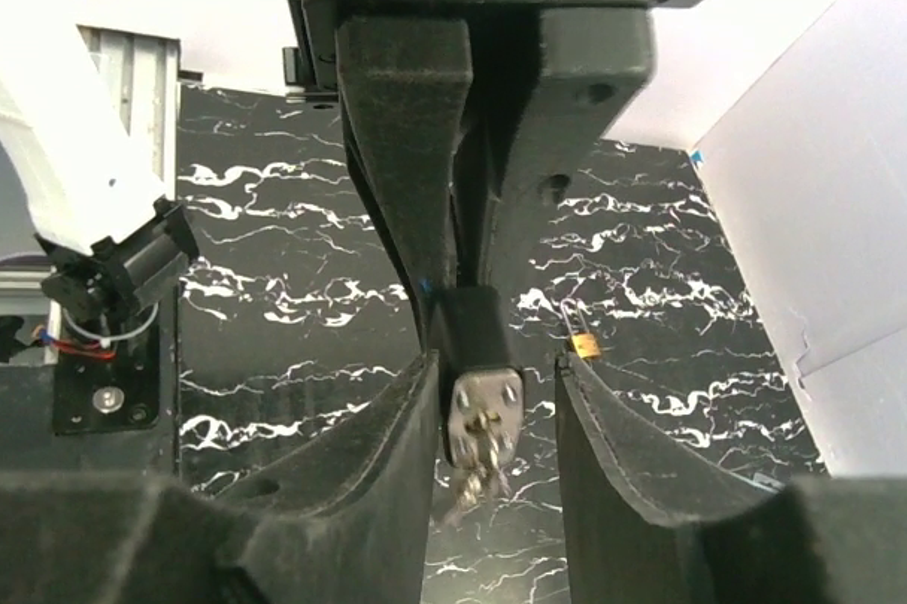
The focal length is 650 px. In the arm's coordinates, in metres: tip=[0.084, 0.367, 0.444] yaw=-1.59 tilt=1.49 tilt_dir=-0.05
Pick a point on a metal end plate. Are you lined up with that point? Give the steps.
Metal end plate: at (484, 407)
Where the gripper would land if lowered vertically: (497, 365)
Gap right in the image ≈ -0.002 m
Gap up in the image ≈ -0.010 m
Image right, in the arm's axes = (cos(yaw), sin(yaw)) = (cos(-1.59), sin(-1.59)) = (-0.019, -1.000)
Image up, in the arm's axes = (-sin(yaw), cos(yaw)) = (1.000, -0.019)
Move = gap right · image right + gap up · image up = -0.002 · (-0.019, -1.000) + (-0.010) · (1.000, -0.019) = (-0.010, 0.002) m
New position = tip + move = (0.084, 0.367) + (-0.010, 0.002) = (0.074, 0.369) m
Length of the move = √((-0.010)² + 0.002²) = 0.010 m
Lined up (within 0.02 m)? 0.010 < 0.02, so yes
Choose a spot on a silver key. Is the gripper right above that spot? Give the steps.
Silver key: at (479, 477)
Where the gripper would land if lowered vertically: (497, 365)
Gap right in the image ≈ 0.001 m
Gap up in the image ≈ -0.023 m
Image right, in the arm's axes = (cos(yaw), sin(yaw)) = (cos(-1.59), sin(-1.59)) = (-0.019, -1.000)
Image up, in the arm's axes = (-sin(yaw), cos(yaw)) = (1.000, -0.019)
Move = gap right · image right + gap up · image up = 0.001 · (-0.019, -1.000) + (-0.023) · (1.000, -0.019) = (-0.023, -0.001) m
New position = tip + move = (0.084, 0.367) + (-0.023, -0.001) = (0.061, 0.366) m
Length of the move = √((-0.023)² + (-0.001)²) = 0.023 m
Lined up (within 0.02 m)? 0.023 ≥ 0.02, so no
